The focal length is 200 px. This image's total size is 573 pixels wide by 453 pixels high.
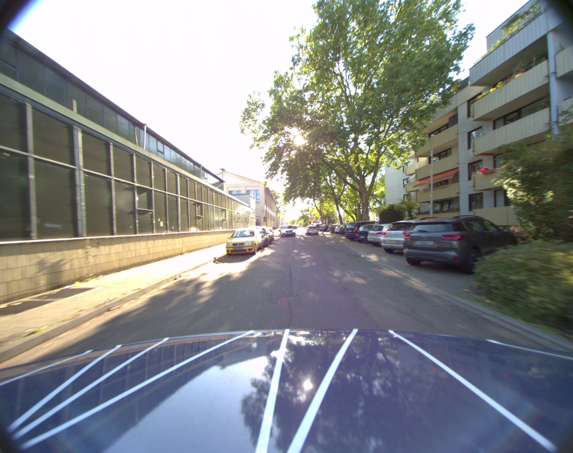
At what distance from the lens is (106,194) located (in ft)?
21.2

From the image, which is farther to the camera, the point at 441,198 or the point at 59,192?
the point at 441,198

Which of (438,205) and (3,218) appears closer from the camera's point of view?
(3,218)

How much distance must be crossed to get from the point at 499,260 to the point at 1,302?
34.2ft

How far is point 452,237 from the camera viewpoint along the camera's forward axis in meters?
5.70

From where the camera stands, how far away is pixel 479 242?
5.91 metres

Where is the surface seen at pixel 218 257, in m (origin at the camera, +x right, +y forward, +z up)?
(-3.70, 10.73, -1.52)

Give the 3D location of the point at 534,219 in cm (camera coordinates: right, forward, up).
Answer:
(1037, 845, 40)

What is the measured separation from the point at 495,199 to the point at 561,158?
10.4m

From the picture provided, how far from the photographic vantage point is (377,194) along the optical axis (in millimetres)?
64272

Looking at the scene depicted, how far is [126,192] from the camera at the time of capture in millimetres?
7188

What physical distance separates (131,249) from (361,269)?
8.54 meters

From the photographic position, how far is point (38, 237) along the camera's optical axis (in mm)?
4630

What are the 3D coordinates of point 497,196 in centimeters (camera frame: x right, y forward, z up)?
(1652, 1583, 256)

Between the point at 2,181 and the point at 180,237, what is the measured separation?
6520 mm

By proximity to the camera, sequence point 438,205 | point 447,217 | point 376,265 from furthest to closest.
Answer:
1. point 438,205
2. point 447,217
3. point 376,265

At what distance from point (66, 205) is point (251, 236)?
27.2 ft

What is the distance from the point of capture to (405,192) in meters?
36.1

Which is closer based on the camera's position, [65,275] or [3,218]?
[3,218]

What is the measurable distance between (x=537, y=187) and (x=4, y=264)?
668 inches

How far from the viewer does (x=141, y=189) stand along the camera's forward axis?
7982 mm

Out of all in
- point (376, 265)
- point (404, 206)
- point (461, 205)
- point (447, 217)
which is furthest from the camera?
point (404, 206)

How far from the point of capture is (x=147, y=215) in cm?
824
